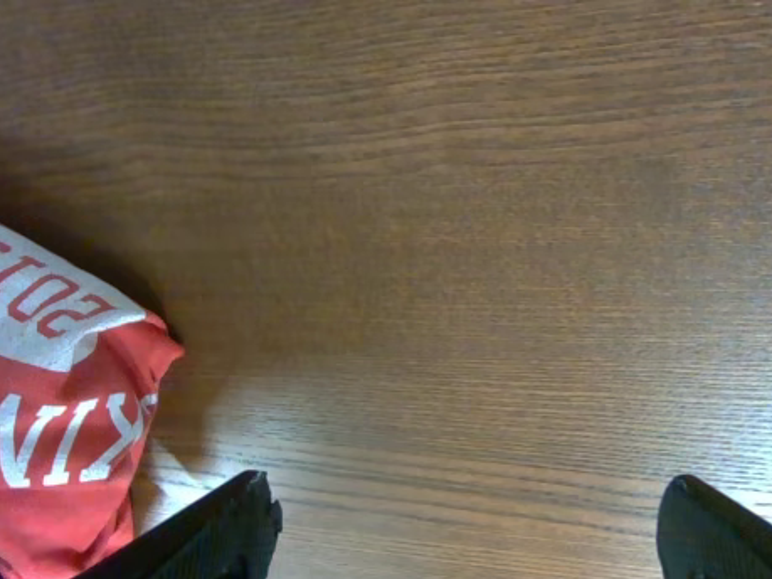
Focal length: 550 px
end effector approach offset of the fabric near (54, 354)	12.7 centimeters
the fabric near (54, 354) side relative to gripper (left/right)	Left
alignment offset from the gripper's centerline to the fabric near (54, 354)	17.6 centimeters left, 4.5 centimeters down
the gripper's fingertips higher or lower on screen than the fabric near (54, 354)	Lower
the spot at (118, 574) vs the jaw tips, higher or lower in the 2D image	Lower
